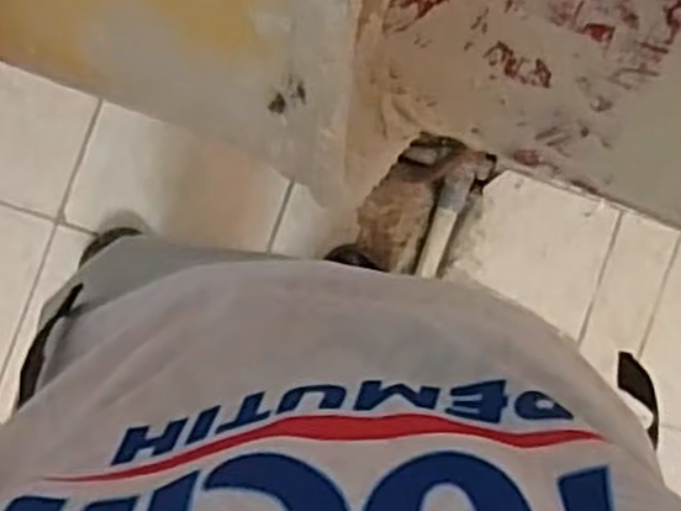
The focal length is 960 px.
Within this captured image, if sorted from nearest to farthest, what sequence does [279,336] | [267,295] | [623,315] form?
[279,336]
[267,295]
[623,315]

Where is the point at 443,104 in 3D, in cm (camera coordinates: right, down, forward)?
(3.6, -5.2, 32.7)

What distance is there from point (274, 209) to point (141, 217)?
0.615 feet

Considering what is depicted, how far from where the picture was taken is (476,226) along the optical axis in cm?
143.3

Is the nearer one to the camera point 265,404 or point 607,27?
point 607,27

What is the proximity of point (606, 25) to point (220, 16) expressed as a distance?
0.394 feet

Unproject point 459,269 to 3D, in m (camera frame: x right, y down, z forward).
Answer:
(0.181, 0.021, 1.445)

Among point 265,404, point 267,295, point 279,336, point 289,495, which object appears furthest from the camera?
point 267,295

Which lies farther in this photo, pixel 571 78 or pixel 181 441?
pixel 181 441

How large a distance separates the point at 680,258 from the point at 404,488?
129.7cm

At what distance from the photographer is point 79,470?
32.9 centimetres

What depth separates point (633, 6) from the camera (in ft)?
0.953

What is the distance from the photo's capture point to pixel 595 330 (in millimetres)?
1475

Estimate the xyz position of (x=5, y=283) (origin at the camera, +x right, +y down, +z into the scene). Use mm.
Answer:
(-459, 37, 1381)

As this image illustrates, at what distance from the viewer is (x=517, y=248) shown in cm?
144.9

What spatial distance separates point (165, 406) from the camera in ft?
1.149

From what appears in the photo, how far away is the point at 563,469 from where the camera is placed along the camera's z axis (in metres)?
0.313

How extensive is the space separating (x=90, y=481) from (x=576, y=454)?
0.517 ft

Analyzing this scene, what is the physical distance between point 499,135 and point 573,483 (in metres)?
0.116

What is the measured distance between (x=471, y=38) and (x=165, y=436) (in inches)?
6.71

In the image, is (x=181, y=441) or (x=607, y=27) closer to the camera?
(x=607, y=27)

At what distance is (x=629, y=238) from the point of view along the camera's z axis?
1468 millimetres

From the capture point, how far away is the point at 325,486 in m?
0.296
